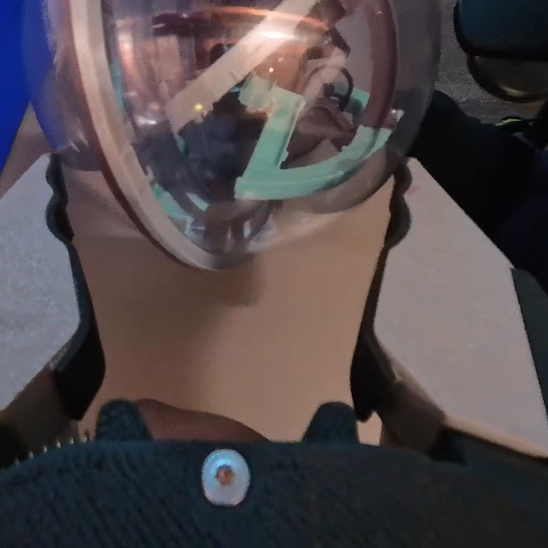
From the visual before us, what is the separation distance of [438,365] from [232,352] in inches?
6.17

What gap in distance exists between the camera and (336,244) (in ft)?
0.771

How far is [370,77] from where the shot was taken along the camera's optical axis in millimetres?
101

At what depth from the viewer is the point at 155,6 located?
0.269 feet

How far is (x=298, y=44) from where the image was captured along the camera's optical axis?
9.1 centimetres

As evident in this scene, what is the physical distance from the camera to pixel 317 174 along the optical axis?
0.107 metres

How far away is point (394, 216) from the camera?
10.7 centimetres

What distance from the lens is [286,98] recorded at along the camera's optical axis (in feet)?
0.307

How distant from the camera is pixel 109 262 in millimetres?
224

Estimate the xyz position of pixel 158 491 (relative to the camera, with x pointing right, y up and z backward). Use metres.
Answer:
(-0.014, -0.025, -0.054)

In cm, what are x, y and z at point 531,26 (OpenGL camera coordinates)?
(22.3, 21.6, -34.6)

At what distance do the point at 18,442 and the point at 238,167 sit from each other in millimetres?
68

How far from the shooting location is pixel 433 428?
0.069 meters

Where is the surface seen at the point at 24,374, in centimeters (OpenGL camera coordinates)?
(-3.9, -1.5, -6.6)
